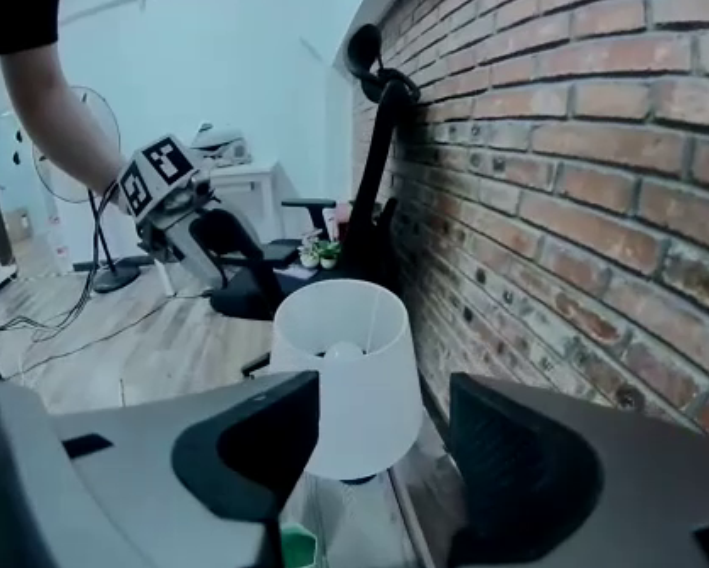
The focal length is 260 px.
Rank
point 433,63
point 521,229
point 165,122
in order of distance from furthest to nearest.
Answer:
point 165,122, point 433,63, point 521,229

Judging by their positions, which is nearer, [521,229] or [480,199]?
[521,229]

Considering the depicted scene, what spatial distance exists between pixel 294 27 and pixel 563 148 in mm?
2059

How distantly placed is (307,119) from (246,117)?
1.462 feet

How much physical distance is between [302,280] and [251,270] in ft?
0.87

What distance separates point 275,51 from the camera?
54.05 inches

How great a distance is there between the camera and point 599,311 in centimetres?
26.7

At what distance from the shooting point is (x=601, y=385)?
0.887 ft

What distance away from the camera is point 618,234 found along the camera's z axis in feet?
0.73

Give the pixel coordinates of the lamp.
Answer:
[346, 378]

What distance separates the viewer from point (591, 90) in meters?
0.20

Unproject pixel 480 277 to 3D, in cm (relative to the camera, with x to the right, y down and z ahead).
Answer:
(27.8, -1.0, 52.8)

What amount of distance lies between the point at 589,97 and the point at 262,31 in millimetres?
2110

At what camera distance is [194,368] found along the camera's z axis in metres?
1.12

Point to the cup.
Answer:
(294, 548)

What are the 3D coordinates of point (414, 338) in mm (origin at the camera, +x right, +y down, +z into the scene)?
(228, 212, 974)

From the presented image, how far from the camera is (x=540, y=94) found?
27.6cm

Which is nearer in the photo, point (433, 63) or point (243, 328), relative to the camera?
point (433, 63)

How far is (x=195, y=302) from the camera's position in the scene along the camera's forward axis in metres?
1.59
